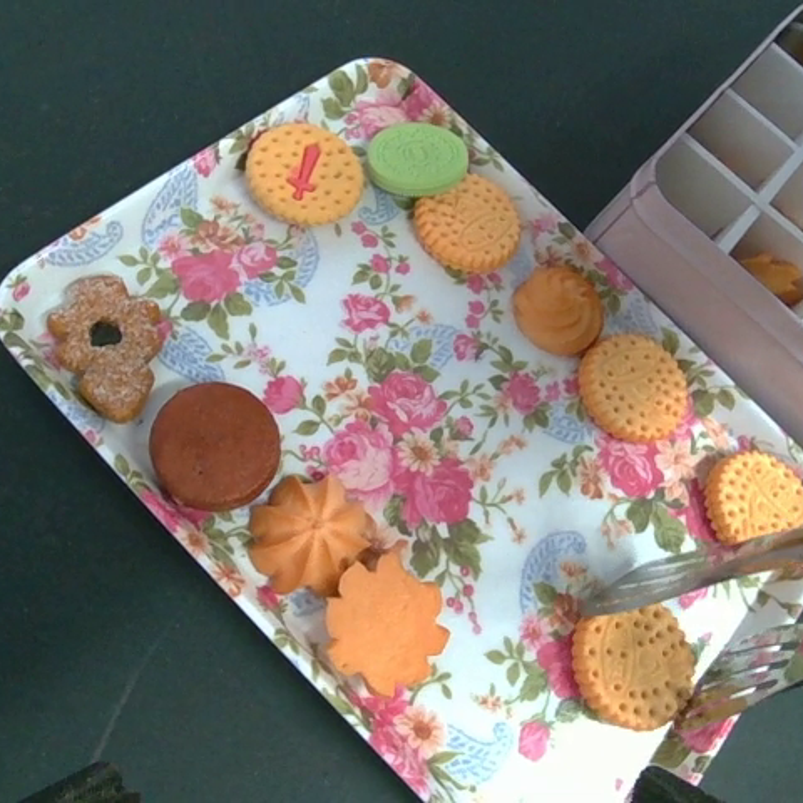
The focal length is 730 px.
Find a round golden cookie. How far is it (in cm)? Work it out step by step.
Pixel: (631, 666)
Edge pixels: (624, 611), (646, 730)
Apparent size = sqrt((646 - 624)^2 + (730 - 611)^2) = 121 px
Actual size: about 4.1 cm
Depth = focal length * actual size / apparent size = 730 * 4.1 / 121 = 24.7 cm
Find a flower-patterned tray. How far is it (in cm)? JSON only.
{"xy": [164, 201], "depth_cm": 28.4}
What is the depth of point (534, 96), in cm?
36.5
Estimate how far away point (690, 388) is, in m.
0.322
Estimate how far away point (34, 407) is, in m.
0.255
